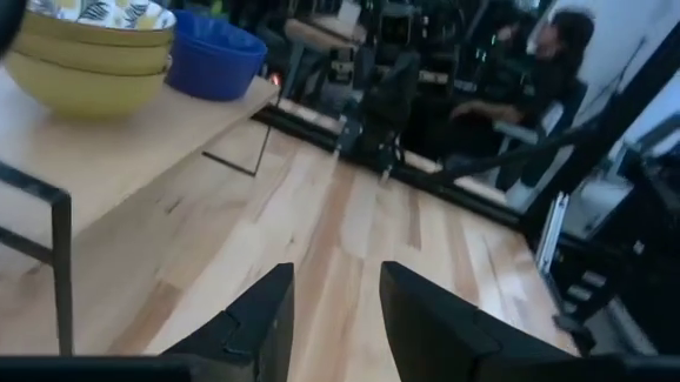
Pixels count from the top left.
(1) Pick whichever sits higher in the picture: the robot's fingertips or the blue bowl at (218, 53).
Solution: The blue bowl at (218, 53).
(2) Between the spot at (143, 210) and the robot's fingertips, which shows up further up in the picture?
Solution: The spot at (143, 210).
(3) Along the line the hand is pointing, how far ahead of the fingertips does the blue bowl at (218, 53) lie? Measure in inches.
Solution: Approx. 12.2 in.
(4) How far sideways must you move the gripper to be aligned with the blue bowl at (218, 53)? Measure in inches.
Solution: 3.9 in left.
